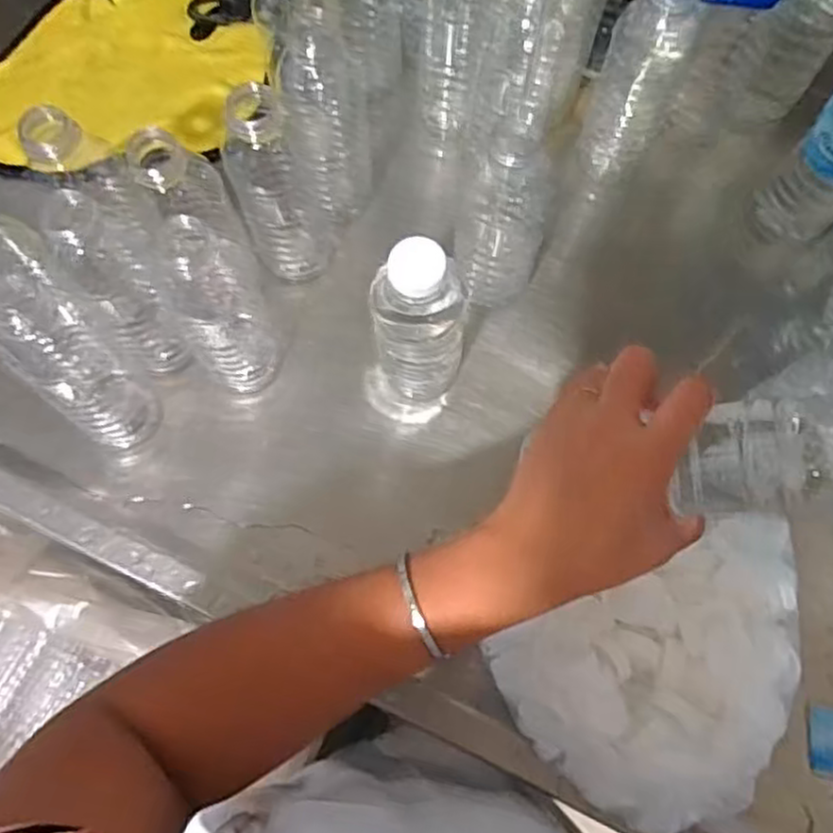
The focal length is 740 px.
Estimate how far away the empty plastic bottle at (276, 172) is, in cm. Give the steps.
Opposite edges: (234, 88), (310, 279)
Actual size ≈ 13.8 cm
Size in pixels = √((310 − 234)² + (279 − 88)²) = 206 px
Distance = focal length × actual size ÷ size in pixels = 740 × 13.8 ÷ 206 = 49.6 cm
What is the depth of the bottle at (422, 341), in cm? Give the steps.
Opposite edges: (421, 235), (412, 423)
Actual size ≈ 12.0 cm
Size in pixels = √((421 − 412)² + (423 − 235)²) = 188 px
Distance = focal length × actual size ÷ size in pixels = 740 × 12.0 ÷ 188 = 47.2 cm
